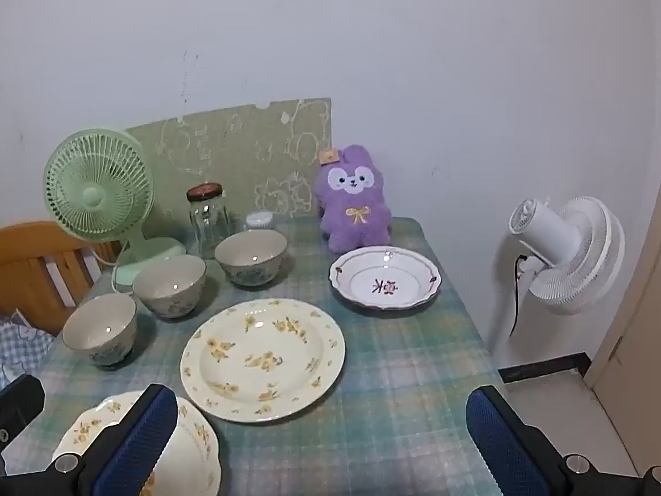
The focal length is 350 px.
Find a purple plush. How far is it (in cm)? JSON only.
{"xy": [350, 184], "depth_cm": 64.4}
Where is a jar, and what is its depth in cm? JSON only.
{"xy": [210, 223], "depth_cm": 62.8}
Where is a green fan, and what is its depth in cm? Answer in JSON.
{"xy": [97, 179], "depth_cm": 47.0}
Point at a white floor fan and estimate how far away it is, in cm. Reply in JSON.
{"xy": [577, 244], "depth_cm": 60.6}
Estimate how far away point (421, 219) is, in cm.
79.9
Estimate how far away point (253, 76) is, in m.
0.603
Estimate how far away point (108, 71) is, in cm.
55.1
